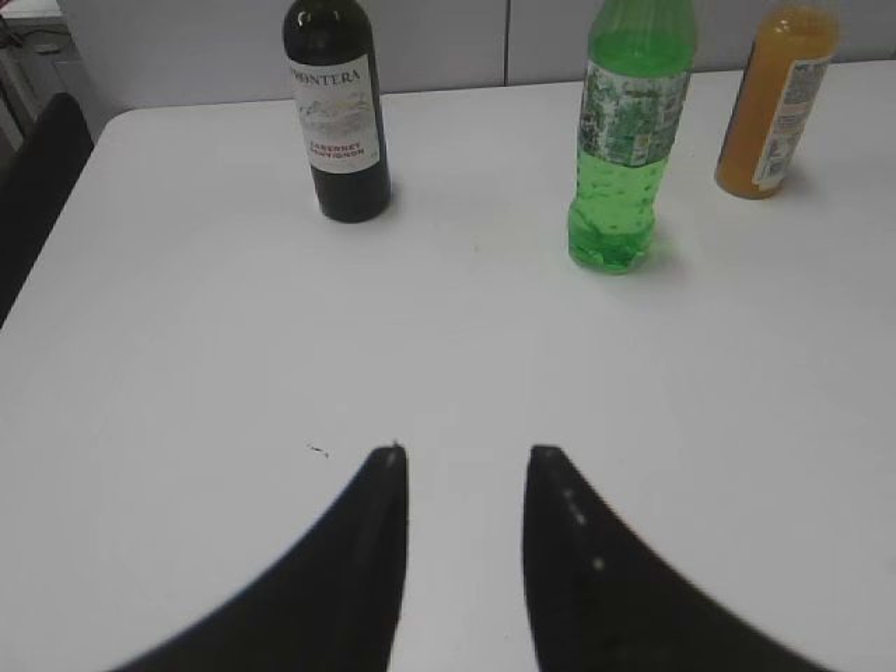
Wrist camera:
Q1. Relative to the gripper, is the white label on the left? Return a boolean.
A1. true

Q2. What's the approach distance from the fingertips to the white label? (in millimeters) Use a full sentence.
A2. Along the gripper's pointing direction, the white label lies ahead of the fingertips by 403 millimeters.

